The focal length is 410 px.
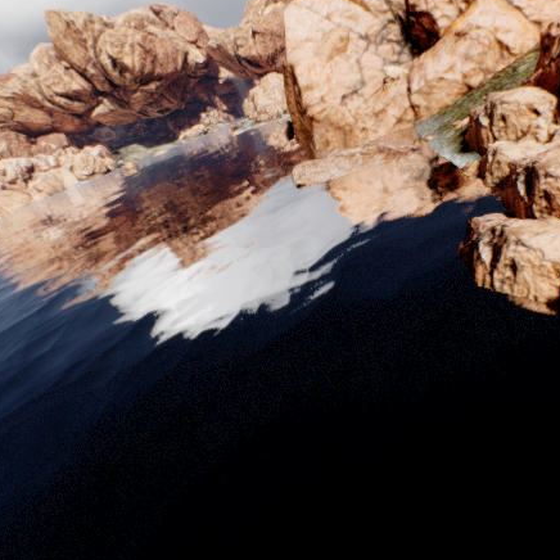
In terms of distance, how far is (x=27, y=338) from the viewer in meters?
33.4

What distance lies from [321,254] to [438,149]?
18934 millimetres

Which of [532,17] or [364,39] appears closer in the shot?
[532,17]

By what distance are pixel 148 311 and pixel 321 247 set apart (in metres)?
12.6

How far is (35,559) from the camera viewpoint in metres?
15.5

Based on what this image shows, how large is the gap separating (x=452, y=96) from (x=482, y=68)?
4.47 meters

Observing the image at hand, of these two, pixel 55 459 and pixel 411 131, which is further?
pixel 411 131

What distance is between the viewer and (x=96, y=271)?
138 feet

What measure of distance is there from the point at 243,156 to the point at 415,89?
114 ft

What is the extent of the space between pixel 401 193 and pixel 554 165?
13196mm

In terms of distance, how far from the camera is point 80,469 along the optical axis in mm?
18403

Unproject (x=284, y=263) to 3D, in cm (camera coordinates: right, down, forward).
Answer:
(43, -122, 2786)

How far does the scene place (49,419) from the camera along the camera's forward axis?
2258 centimetres

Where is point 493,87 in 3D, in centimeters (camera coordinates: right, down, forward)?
(2258, -2028, 3936)

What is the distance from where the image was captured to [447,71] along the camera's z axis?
4450 centimetres

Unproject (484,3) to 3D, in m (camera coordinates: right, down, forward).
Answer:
(25.58, -34.59, 45.62)

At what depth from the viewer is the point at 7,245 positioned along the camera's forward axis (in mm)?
75055

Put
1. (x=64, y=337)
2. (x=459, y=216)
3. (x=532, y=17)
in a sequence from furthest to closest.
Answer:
(x=532, y=17)
(x=64, y=337)
(x=459, y=216)

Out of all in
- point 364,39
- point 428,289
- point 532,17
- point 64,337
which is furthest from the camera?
point 364,39

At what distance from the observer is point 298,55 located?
179 feet

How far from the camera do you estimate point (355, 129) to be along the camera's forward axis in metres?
50.0

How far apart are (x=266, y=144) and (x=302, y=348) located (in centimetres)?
6347

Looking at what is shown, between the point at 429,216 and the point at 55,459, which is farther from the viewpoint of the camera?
the point at 429,216
